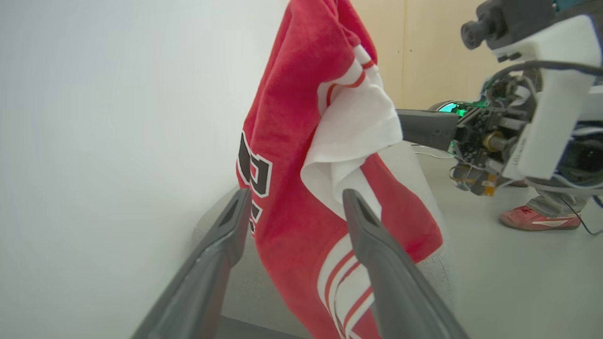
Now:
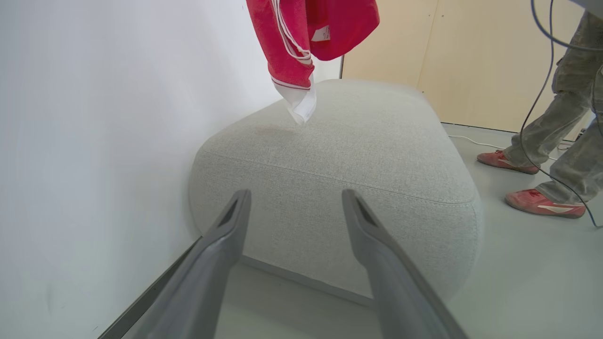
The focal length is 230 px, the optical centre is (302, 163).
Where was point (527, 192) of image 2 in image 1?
[520, 209]
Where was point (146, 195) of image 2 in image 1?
[151, 275]
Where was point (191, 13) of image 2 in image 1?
[177, 111]
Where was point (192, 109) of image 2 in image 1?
[186, 189]
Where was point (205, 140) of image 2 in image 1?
[200, 212]
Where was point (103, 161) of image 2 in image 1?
[111, 255]
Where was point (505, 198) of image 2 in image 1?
[499, 219]
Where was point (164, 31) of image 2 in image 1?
[154, 133]
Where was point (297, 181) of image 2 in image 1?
hidden
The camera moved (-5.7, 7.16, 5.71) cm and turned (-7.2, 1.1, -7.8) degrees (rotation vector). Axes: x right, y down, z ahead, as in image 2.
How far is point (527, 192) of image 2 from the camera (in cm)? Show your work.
Match in image 1: (520, 209)
Lens distortion: too large to triangulate
Estimated depth ≈ 83.6 cm
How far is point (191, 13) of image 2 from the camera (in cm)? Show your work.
Match in image 1: (177, 111)
Lens distortion: too large to triangulate
Estimated depth ≈ 43.6 cm
